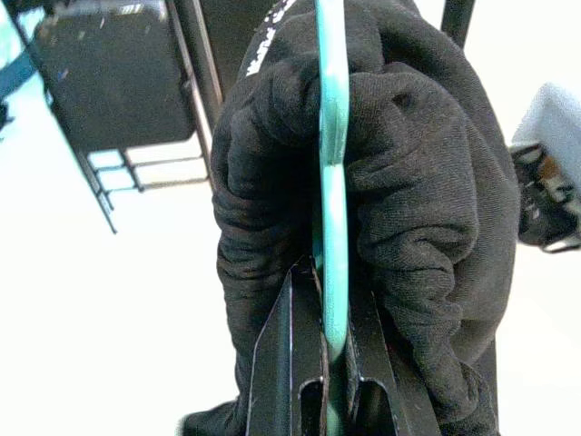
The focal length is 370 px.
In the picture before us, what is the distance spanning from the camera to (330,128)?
0.06 m

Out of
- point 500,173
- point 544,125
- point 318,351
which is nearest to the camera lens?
point 318,351

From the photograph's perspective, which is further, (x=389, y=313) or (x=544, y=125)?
(x=544, y=125)

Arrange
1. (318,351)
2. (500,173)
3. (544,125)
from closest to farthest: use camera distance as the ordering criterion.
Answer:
(318,351) < (500,173) < (544,125)

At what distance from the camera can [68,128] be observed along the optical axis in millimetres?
1040

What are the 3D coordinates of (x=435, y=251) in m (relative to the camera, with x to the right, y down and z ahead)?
(0.030, 0.009, 0.076)

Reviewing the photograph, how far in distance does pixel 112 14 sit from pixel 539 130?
1.19 metres

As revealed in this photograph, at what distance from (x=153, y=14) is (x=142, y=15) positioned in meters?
0.03

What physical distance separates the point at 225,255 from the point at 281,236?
0.072 ft

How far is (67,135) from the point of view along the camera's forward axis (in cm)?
105.1

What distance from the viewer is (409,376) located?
0.07 meters

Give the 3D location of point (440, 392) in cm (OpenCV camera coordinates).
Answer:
(3.1, 3.8, 7.4)

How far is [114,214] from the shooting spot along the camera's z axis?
1.26 m

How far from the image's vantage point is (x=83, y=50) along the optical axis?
95.7 centimetres

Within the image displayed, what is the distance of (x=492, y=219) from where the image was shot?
10.6 centimetres

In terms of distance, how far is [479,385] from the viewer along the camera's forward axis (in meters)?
0.10

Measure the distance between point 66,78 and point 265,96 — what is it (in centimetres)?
112.7

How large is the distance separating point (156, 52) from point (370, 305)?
1059 mm

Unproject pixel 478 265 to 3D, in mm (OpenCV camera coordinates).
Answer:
(54, 16, 103)

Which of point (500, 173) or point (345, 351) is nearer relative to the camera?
point (345, 351)

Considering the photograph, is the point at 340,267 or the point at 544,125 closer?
the point at 340,267

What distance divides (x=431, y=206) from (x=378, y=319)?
2.5 cm

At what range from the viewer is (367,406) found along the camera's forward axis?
0.212 feet
